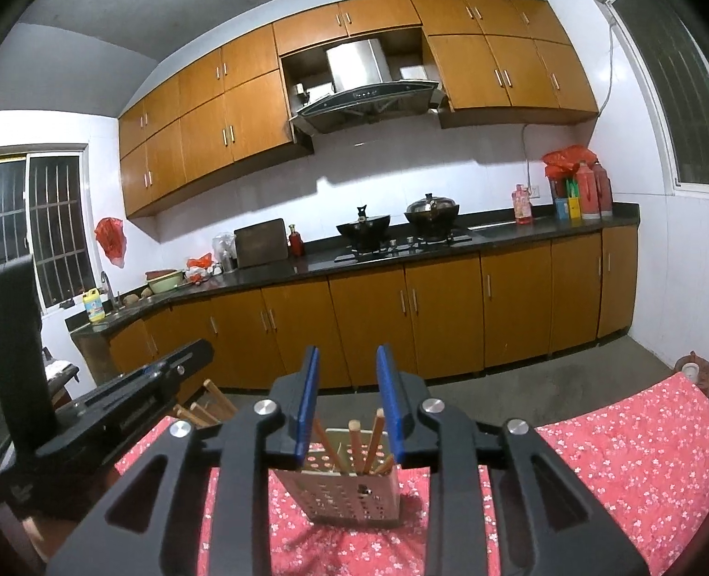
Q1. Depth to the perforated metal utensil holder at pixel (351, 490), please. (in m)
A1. 0.24 m

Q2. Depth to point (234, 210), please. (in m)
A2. 2.00 m

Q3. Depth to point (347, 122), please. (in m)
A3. 1.59 m

